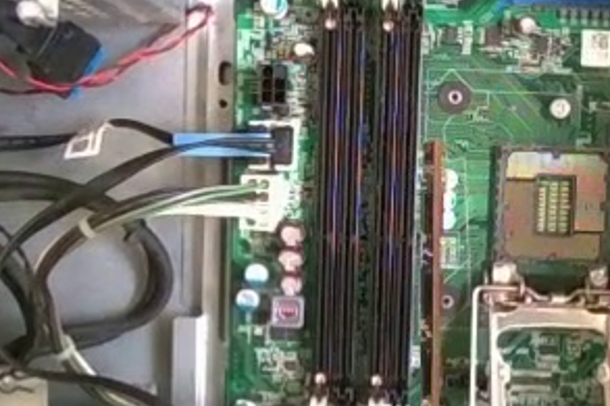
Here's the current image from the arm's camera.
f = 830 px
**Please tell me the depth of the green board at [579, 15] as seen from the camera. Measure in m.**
The depth is 0.298 metres.

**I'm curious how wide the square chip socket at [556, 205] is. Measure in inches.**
Somewhere near 1.6 inches.

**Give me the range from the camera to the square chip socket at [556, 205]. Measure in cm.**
Roughly 30.2 centimetres from the viewpoint.

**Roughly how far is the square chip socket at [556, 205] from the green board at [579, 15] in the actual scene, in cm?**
Approximately 6.9 centimetres.

